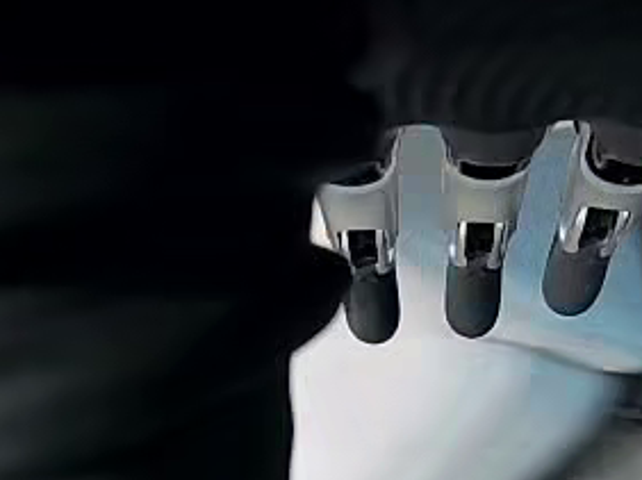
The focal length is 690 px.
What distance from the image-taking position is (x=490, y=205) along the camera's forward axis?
13.4cm

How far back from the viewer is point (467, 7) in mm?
56

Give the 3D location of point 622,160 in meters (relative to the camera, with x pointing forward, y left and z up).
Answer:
(0.114, -0.051, 0.014)

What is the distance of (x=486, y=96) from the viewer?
0.066 m

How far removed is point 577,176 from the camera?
0.130 meters

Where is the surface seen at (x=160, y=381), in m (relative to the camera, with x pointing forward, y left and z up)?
(0.056, 0.012, -0.011)

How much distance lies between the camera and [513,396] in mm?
530

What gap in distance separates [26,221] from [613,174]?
0.335ft

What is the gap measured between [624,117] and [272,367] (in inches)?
1.87

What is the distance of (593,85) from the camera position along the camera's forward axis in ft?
0.222

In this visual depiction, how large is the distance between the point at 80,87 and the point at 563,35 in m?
0.039

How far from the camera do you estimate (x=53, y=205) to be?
49 millimetres

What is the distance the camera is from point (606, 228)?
0.452ft

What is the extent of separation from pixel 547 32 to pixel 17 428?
5.3 centimetres

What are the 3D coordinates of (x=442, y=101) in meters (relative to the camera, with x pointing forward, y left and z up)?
(0.066, -0.011, 0.013)

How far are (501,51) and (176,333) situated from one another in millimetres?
36

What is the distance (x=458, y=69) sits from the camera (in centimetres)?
6.2
